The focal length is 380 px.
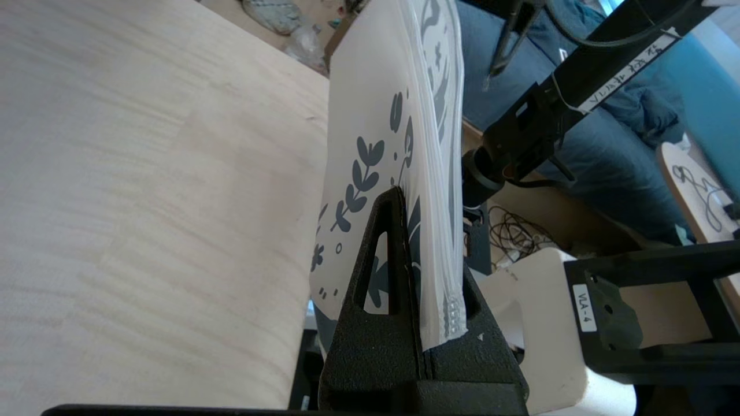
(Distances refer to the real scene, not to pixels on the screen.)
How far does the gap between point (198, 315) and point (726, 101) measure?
2.32 m

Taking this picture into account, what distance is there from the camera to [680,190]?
1.00 m

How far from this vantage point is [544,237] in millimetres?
1939

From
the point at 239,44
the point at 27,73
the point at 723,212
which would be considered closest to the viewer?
the point at 27,73

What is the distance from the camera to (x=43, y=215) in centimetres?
20.0

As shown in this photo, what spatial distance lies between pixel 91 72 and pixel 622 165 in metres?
1.71

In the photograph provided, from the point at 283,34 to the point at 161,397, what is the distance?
5.551 ft

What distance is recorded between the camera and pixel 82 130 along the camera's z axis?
0.23m

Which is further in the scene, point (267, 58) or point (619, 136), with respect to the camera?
point (619, 136)

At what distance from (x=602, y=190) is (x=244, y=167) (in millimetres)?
1678

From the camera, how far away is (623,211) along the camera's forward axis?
1.62 meters

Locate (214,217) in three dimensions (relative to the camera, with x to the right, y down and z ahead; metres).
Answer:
(-0.104, 0.003, 0.251)

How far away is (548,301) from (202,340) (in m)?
0.27

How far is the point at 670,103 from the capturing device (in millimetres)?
1781

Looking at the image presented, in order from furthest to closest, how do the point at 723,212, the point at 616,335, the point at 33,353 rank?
the point at 723,212 → the point at 616,335 → the point at 33,353

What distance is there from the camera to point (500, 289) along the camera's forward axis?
0.38 m

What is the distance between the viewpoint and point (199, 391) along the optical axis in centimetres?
19.7

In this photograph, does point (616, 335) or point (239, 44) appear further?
point (239, 44)

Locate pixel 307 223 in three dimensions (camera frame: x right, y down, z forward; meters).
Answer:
(-0.048, 0.008, 0.291)

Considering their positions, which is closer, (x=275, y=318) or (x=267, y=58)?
(x=275, y=318)

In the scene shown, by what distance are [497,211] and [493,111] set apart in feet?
1.95

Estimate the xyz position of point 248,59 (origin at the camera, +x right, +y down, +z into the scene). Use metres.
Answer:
(-0.111, -0.142, 0.343)

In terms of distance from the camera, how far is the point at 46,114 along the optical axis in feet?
0.75
